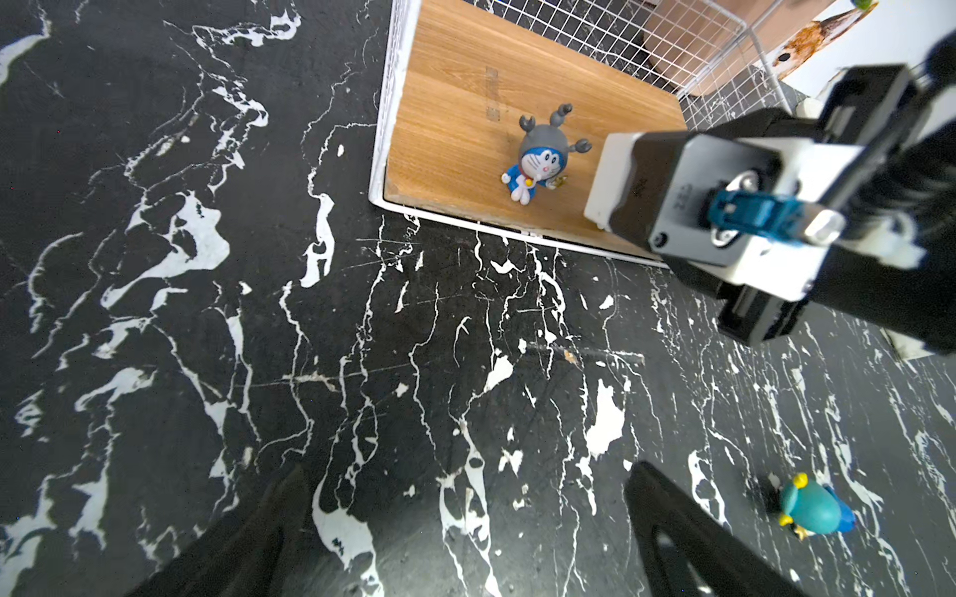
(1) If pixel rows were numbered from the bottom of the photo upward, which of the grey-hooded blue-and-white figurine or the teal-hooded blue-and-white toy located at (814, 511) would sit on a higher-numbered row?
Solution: The grey-hooded blue-and-white figurine
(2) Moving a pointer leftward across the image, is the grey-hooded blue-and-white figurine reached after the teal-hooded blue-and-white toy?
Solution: Yes
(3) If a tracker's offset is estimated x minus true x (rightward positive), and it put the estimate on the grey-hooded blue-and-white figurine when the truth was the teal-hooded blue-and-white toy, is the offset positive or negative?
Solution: Negative
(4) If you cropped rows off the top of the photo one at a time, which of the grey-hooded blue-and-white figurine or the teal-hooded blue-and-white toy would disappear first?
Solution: The grey-hooded blue-and-white figurine
